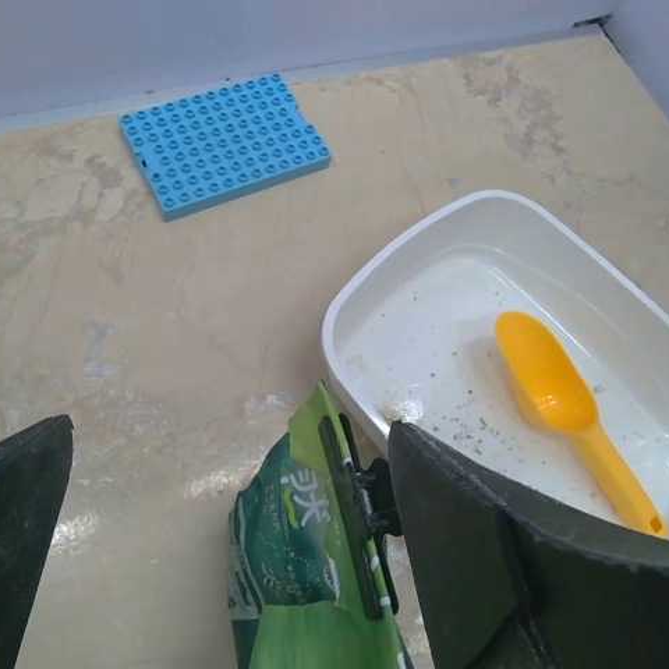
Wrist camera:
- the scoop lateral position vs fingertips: Right by 27.1 cm
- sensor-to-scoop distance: 47.7 cm
